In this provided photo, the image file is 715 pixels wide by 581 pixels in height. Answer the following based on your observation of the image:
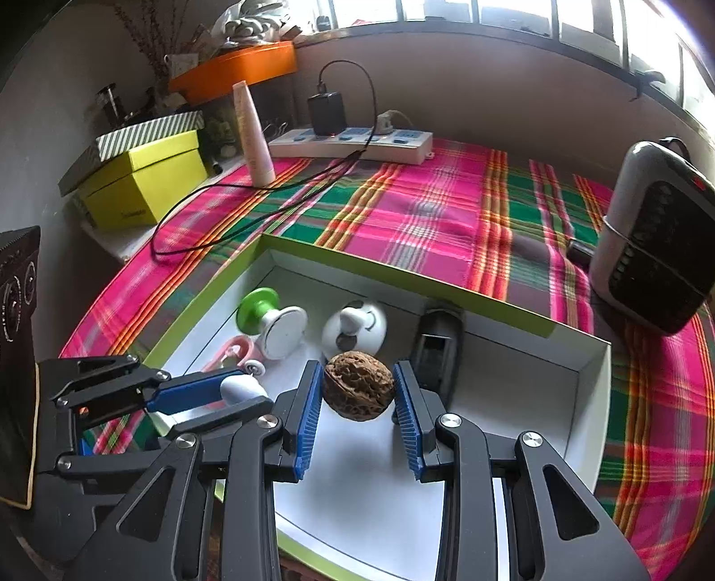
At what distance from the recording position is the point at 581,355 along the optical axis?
0.116 metres

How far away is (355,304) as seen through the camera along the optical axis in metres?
0.159

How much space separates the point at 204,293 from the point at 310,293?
75 mm

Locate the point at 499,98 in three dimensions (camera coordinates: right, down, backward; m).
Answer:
(0.238, -0.325, -0.334)

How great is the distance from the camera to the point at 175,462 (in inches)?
2.04

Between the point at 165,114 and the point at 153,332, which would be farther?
the point at 165,114

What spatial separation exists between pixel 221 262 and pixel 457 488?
25.1 centimetres

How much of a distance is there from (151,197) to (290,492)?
1.364 ft

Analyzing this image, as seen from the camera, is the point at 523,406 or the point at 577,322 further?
the point at 577,322

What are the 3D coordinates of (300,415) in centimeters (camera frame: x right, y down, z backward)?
(-1.8, 4.0, -8.0)

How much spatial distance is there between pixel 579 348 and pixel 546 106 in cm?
42.7

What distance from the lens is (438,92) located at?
379 mm

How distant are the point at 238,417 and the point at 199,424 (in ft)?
0.064

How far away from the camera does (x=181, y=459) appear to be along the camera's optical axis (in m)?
0.054

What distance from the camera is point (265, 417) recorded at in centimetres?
7.8

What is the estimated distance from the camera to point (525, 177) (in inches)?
11.42

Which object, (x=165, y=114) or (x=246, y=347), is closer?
(x=246, y=347)

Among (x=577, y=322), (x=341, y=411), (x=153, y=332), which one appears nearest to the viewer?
(x=341, y=411)

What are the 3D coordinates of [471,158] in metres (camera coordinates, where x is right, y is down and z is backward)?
(0.158, -0.184, -0.328)

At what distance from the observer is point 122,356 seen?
0.113 meters

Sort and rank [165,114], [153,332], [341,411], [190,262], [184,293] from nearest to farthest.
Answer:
[341,411], [153,332], [184,293], [190,262], [165,114]

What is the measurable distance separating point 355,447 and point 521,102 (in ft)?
1.696

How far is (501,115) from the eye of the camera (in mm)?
353
